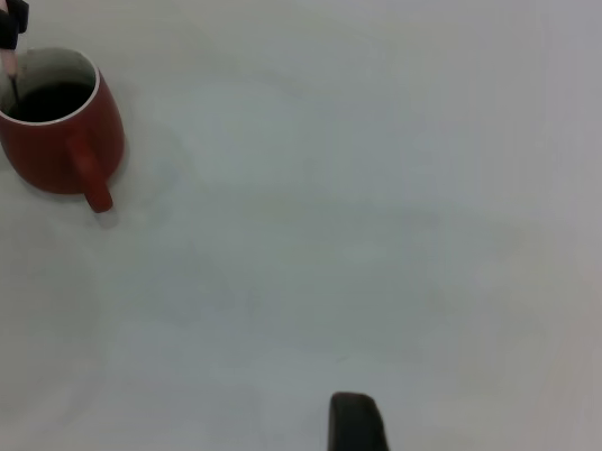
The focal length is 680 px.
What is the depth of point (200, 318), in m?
0.51
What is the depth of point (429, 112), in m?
0.61
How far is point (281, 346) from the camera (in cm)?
50.2
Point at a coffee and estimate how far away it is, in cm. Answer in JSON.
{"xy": [48, 103], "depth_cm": 58.0}
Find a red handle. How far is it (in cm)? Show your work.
Pixel: (83, 159)
Opposite edges: (74, 135), (104, 211)
Span in the image = √((104 - 74)² + (211 - 135)²) = 82 px
Actual span ≈ 6.3 cm
Distance from the camera = focal length · actual span / span in the image = 680 · 6.3 / 82 = 52.2 cm
